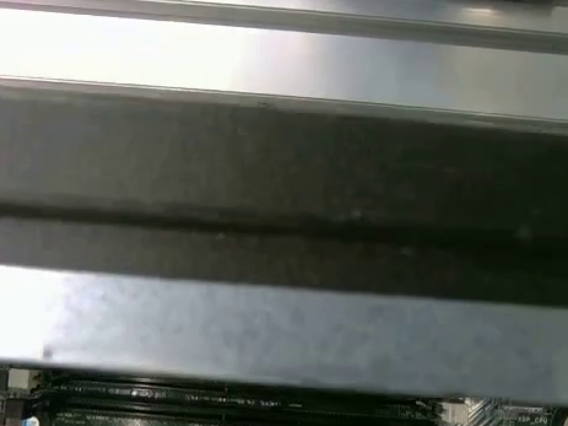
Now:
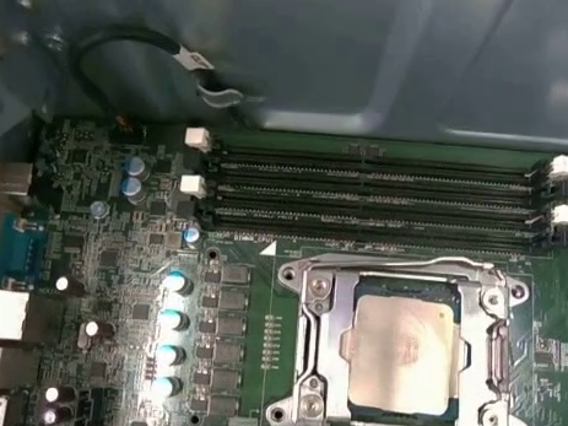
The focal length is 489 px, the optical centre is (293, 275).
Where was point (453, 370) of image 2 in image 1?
out of view
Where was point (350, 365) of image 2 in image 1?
out of view
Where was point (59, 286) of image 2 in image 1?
out of view
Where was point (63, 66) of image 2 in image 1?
out of view
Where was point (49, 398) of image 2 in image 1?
out of view
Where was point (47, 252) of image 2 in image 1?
out of view
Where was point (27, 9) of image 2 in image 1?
out of view
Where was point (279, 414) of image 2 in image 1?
out of view
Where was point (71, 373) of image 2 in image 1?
out of view
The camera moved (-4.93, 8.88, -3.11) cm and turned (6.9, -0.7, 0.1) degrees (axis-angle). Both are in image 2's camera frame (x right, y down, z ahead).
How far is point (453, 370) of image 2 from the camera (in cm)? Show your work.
Match in image 1: out of view, so can't triangulate
Estimated depth ≈ 18.6 cm
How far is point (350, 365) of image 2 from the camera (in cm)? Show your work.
Match in image 1: out of view, so can't triangulate
Estimated depth ≈ 18.6 cm
